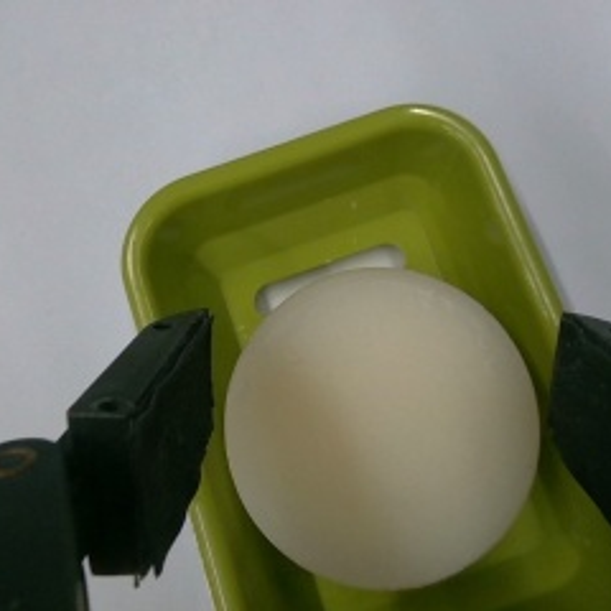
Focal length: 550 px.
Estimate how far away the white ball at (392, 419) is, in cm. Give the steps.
Real size ≈ 6.4 cm
Endpoints: (231, 477), (529, 371)
Size in pixels = sqrt((529 - 231)^2 + (477 - 371)^2) = 316 px
Depth = focal length * real size / size in pixels = 550 * 6.4 / 316 = 11.1 cm
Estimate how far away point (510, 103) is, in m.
0.168
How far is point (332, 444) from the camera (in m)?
0.106
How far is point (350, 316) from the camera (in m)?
0.110
